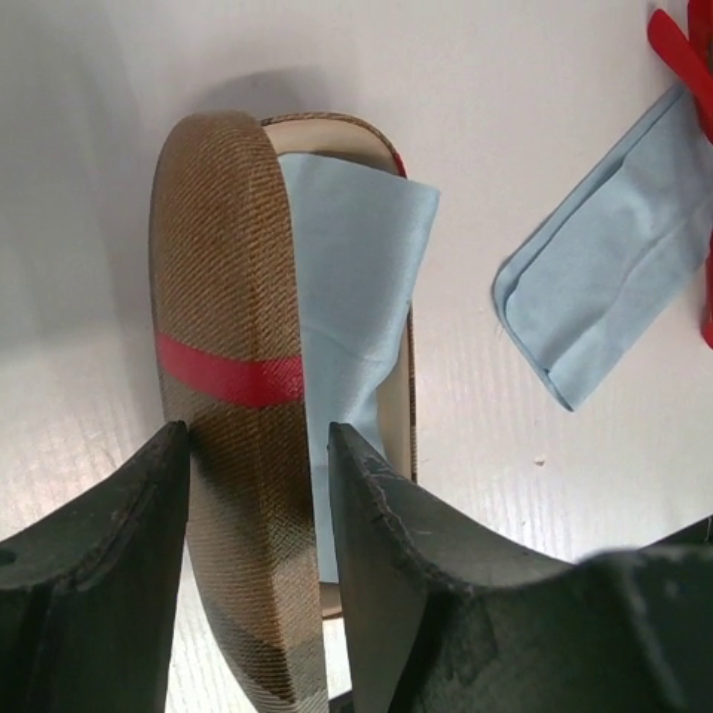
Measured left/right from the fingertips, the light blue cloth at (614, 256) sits 13.6cm right.
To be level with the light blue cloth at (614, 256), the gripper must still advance 10.4cm.
